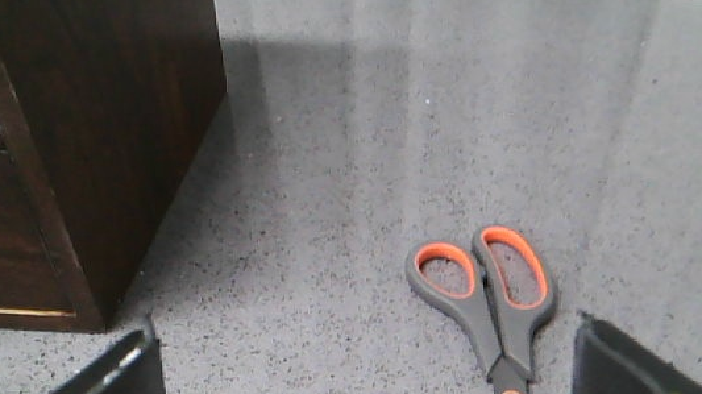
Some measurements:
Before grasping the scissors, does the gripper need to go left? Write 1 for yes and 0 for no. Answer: 0
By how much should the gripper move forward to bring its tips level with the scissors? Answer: 18.2 cm.
